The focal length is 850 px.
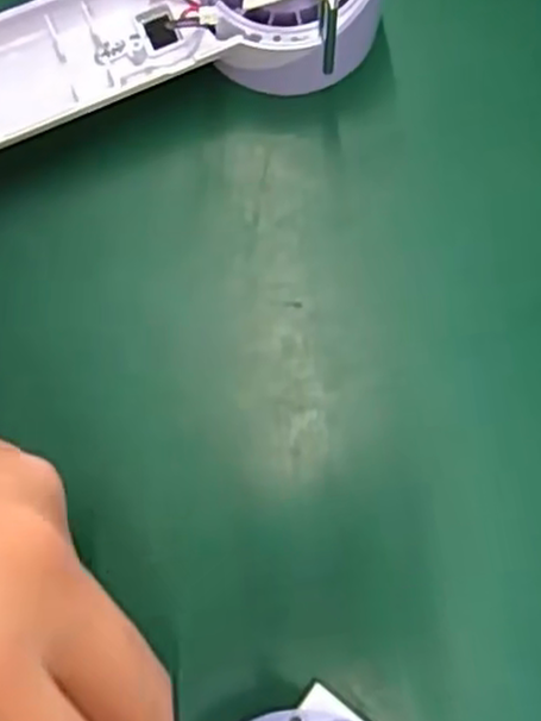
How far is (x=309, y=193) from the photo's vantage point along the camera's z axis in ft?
0.866

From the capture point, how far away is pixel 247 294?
259 millimetres

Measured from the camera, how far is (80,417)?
10.15 inches

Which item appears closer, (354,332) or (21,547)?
(21,547)

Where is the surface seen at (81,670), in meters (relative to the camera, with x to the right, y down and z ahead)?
(-0.038, 0.060, 0.180)

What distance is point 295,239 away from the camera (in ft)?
0.858

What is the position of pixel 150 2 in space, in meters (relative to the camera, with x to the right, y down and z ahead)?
(-0.038, -0.113, 0.255)

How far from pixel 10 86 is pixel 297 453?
14.6cm

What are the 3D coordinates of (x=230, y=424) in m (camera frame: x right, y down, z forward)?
(-0.012, 0.018, 0.255)

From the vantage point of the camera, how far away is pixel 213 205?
0.267 metres

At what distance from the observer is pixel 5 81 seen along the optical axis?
0.260 meters

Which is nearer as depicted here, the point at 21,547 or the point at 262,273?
the point at 21,547

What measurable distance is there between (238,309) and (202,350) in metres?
0.016

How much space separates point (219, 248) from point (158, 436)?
5.9cm

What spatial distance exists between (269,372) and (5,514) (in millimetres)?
96

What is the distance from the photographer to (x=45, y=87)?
0.263 meters

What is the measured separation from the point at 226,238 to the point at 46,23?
88 millimetres

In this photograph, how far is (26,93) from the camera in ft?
0.862

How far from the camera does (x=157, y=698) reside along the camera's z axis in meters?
0.202

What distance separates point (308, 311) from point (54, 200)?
0.313 feet
